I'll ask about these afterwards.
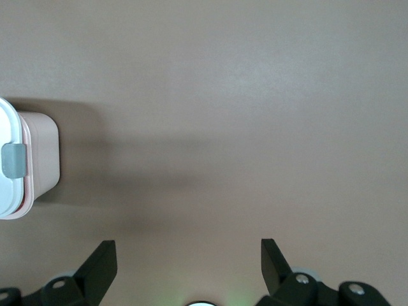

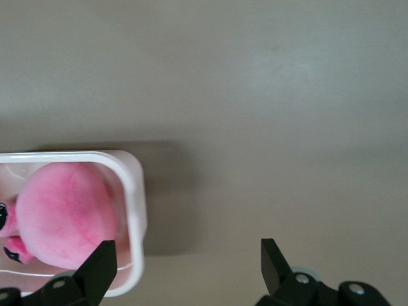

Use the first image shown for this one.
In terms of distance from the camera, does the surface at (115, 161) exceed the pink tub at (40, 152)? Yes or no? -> yes
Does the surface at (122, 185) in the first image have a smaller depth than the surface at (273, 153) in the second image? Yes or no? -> no
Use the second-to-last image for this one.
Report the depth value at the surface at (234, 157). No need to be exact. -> approx. 0.60m
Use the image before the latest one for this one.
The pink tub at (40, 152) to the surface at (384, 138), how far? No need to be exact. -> approx. 0.77m
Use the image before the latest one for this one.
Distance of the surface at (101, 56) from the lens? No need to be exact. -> approx. 0.57m
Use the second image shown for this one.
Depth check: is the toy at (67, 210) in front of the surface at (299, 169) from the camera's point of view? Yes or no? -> yes
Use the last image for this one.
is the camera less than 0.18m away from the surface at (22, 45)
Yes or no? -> no
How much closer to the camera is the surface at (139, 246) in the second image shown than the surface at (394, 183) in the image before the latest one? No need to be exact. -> 0.22m
